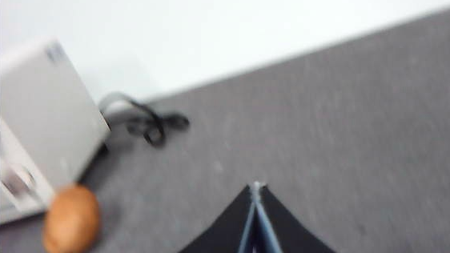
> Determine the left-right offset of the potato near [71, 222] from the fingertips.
20.6 cm left.
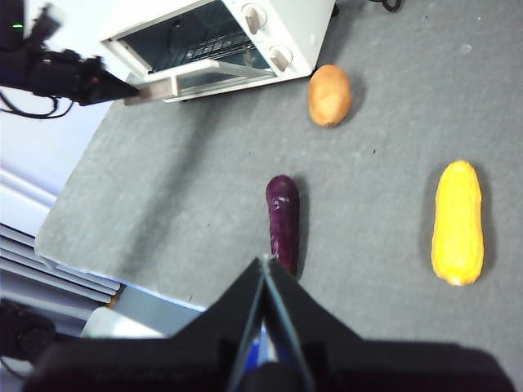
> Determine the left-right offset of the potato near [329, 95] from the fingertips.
8.5 cm right.
